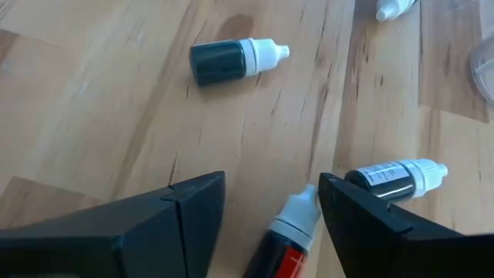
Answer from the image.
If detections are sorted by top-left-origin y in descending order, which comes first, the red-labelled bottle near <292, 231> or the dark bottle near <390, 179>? The red-labelled bottle
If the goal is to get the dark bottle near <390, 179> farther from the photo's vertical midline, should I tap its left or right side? Left
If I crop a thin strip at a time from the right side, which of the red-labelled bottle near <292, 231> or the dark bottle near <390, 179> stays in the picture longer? The red-labelled bottle
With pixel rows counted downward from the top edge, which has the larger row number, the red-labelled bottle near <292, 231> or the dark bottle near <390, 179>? The red-labelled bottle
